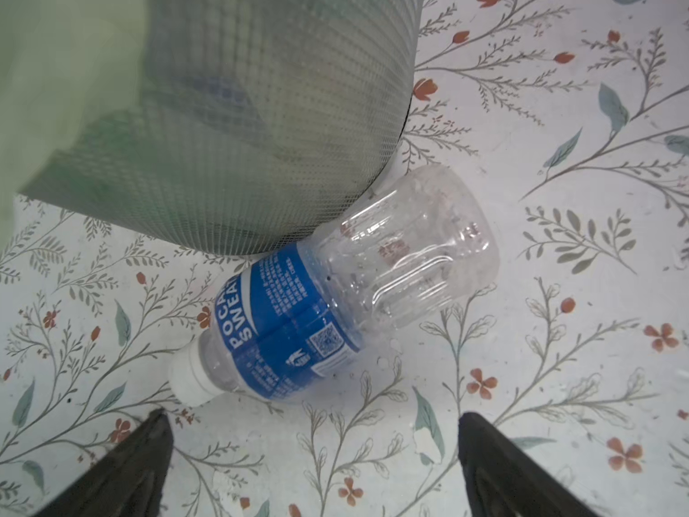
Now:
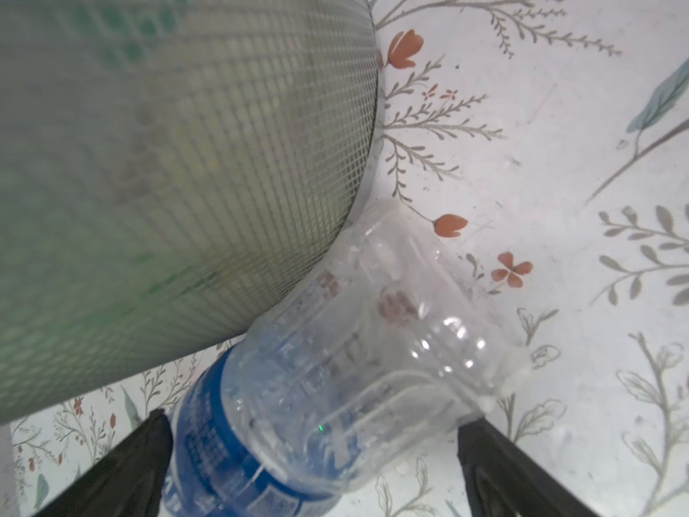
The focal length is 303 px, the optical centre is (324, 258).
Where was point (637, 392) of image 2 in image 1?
[535, 311]
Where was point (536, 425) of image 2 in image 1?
[477, 331]
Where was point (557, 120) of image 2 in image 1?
[509, 152]
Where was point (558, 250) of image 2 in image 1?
[502, 225]
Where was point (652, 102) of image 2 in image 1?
[556, 153]
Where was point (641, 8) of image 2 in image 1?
[555, 105]
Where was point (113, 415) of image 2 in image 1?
[98, 328]
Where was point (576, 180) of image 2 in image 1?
[515, 187]
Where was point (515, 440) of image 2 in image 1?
[464, 341]
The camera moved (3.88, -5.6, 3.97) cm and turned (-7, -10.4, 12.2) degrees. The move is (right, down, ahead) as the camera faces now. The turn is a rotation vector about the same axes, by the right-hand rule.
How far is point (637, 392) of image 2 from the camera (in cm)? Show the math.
Same point in image 1: (535, 311)
Lens distortion: small, but non-square pixels can throw off triangulation
Estimated depth ≈ 9.1 cm
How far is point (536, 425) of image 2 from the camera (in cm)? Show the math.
Same point in image 1: (477, 331)
Lens distortion: small, but non-square pixels can throw off triangulation
Estimated depth ≈ 10.2 cm
